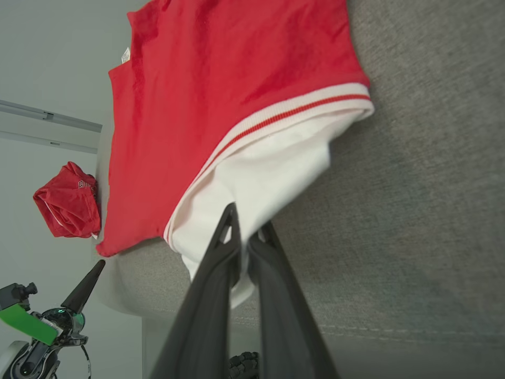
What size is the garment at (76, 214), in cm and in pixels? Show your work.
Actual span ≈ 13.8 cm
Opposite edges: (56, 175), (89, 237)
Span in the image = √((89 − 56)² + (237 − 175)²) = 70 px
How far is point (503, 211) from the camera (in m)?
0.084
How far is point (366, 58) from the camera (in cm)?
11.4
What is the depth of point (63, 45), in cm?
69.0
